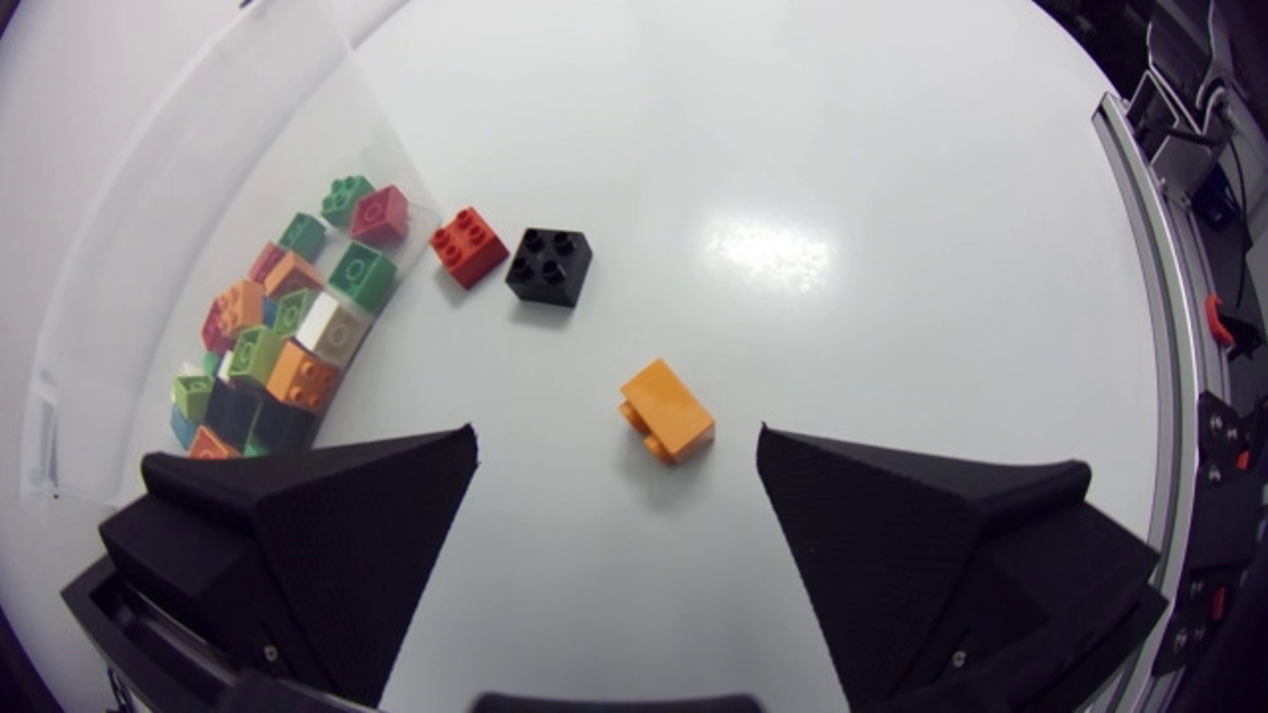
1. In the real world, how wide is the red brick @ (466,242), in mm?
Just about 32 millimeters.
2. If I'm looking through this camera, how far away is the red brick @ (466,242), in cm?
I'd estimate 22.4 centimeters.
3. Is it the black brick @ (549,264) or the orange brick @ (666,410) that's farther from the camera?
The black brick is further away.
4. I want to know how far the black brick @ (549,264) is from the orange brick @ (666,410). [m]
Roughly 0.091 meters.
